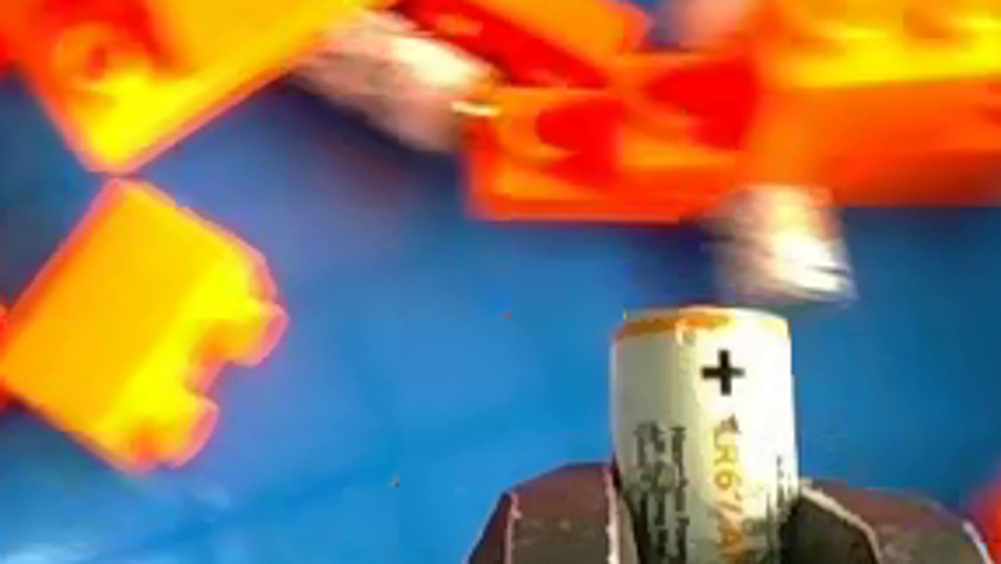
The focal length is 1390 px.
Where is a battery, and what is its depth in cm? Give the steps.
Position in the image: (418, 85)
Edges: (325, 36), (466, 114)
Apparent size = √((466 − 325)² + (114 − 36)²) = 161 px
True size ≈ 2.1 cm
Depth = focal length × true size / apparent size = 1390 × 2.1 / 161 = 18.1 cm
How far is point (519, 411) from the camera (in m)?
0.179
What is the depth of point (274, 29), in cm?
16.7
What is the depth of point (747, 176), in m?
0.177
